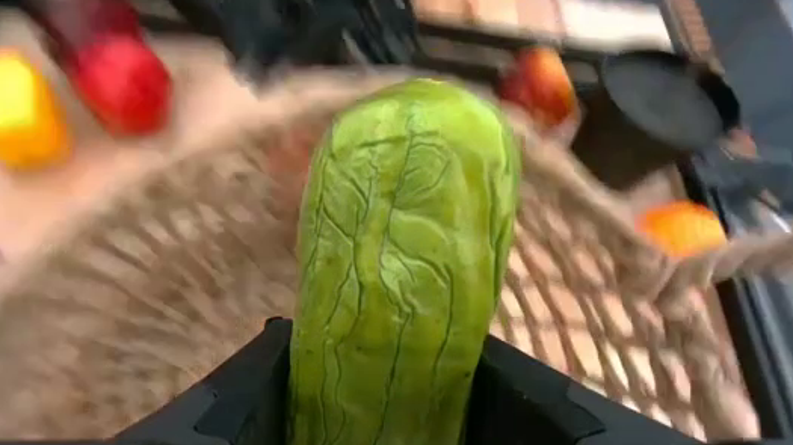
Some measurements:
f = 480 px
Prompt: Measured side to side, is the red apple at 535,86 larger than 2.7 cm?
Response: Yep.

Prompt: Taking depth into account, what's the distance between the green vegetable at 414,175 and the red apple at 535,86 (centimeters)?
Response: 43 cm.

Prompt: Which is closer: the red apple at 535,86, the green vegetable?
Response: The green vegetable.

